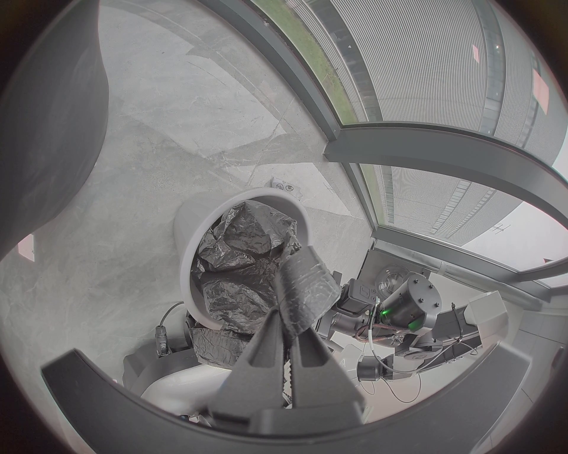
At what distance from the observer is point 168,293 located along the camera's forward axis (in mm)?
330

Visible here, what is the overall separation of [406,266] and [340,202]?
1454 mm

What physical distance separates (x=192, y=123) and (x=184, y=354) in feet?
1.59

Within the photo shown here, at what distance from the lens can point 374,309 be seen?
0.15 meters

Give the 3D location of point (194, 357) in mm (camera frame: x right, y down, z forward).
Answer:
(-175, 253, 219)

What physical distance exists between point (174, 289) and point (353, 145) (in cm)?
75.6

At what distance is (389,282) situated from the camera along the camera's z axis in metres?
1.61

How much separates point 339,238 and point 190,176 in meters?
0.90

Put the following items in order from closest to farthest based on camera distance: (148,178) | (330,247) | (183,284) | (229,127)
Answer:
(183,284), (148,178), (229,127), (330,247)

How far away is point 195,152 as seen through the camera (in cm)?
29.1

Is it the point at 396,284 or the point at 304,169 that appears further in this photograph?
the point at 396,284

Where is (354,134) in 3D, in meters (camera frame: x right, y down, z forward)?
(0.281, -0.375, 0.517)

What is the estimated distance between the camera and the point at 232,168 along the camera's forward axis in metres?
0.37

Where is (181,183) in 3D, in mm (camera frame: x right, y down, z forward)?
(-225, -100, 294)

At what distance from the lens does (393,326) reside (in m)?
0.14

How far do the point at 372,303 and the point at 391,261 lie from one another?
6.350 feet

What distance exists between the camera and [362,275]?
1.80 metres

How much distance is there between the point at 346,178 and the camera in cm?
79.7

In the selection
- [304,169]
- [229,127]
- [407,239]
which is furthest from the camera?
[407,239]

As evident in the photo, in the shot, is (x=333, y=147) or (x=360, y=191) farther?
(x=360, y=191)

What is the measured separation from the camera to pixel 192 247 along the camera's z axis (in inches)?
5.34

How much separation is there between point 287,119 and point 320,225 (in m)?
0.48

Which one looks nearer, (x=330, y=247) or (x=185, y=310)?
(x=185, y=310)
